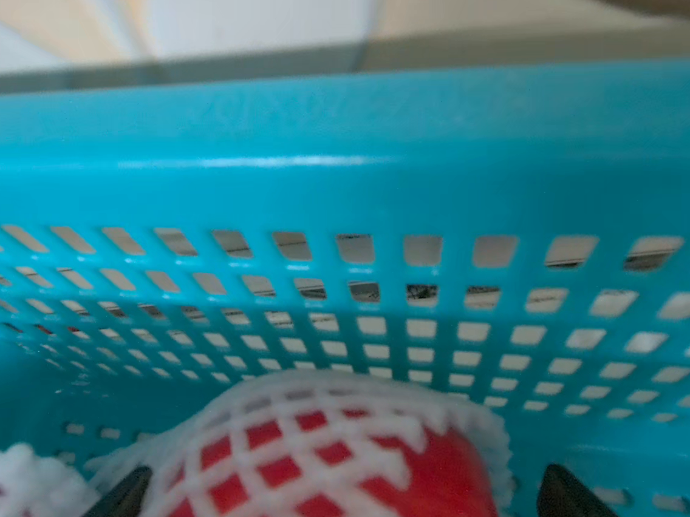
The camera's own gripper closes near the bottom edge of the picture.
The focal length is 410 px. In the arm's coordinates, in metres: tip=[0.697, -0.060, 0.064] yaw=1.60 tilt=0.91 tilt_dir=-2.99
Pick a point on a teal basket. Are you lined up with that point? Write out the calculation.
Teal basket: pixel (617, 250)
Going straight down, the gripper lands at: (343, 492)
Error right in the image ≈ 0.048 m
Error up in the image ≈ 0.032 m
Image right, in the arm's axes = (cos(yaw), sin(yaw)) = (cos(1.60), sin(1.60)) = (-0.029, 1.000)
Image up, in the arm's axes = (-sin(yaw), cos(yaw)) = (-1.000, -0.029)
Move = error right * image right + error up * image up = 0.048 * (-0.029, 1.000) + 0.032 * (-1.000, -0.029) = (-0.033, 0.047) m
Target = tip + move = (0.697, -0.060) + (-0.033, 0.047) = (0.664, -0.013) m
Distance to move = sqrt((-0.033)^2 + 0.047^2) = 0.057 m
Lined up (within 0.02 m)? 0.057 >= 0.02, so no
